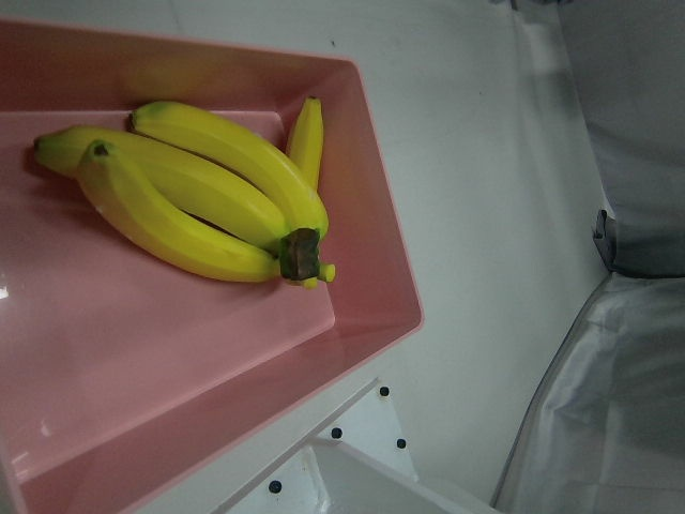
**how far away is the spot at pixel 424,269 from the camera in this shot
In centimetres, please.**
That's 66.7 centimetres.

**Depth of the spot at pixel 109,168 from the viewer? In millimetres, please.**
Looks like 299 millimetres.

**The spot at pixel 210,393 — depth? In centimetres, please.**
Roughly 39.3 centimetres from the viewpoint.

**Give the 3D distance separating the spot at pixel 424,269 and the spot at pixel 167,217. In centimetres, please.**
~40.8 centimetres

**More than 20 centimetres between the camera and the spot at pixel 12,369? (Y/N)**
Y

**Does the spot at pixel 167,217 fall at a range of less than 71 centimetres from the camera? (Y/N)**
Y

